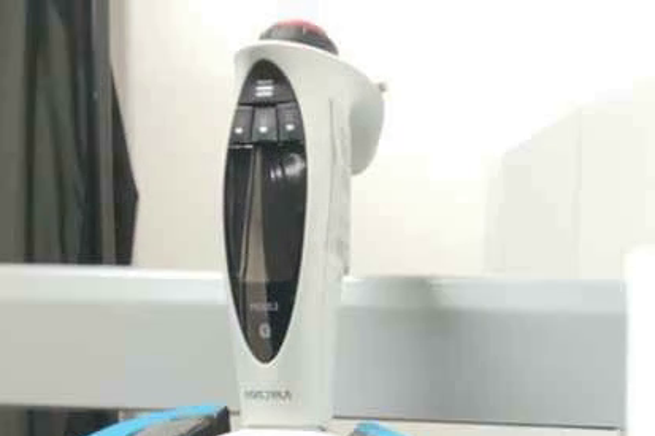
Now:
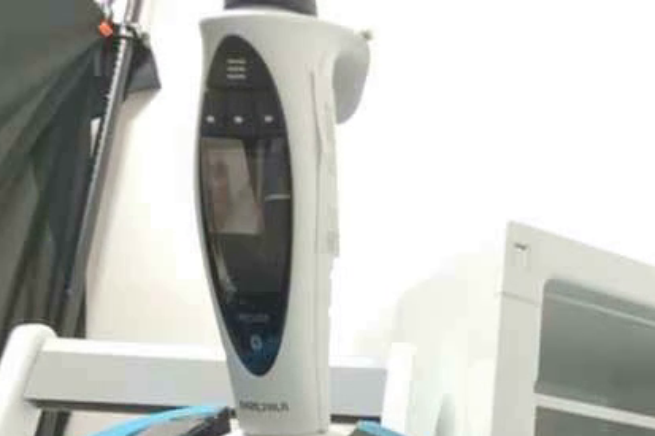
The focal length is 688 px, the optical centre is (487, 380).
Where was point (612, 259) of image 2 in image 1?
out of view
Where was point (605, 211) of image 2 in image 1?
out of view
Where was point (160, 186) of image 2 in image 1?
out of view
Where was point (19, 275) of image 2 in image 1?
[30, 76]
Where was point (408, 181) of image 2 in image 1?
out of view
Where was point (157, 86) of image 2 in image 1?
out of view
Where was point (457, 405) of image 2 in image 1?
out of view
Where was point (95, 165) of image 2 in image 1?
out of view
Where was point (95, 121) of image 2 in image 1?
out of view
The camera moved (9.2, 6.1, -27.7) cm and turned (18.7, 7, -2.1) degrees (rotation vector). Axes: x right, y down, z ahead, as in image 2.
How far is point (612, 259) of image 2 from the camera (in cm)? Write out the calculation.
Match in image 1: out of view, so can't triangulate
Depth ~ 53.5 cm
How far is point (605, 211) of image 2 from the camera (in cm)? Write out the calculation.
Match in image 1: out of view, so can't triangulate
Depth ~ 84.3 cm
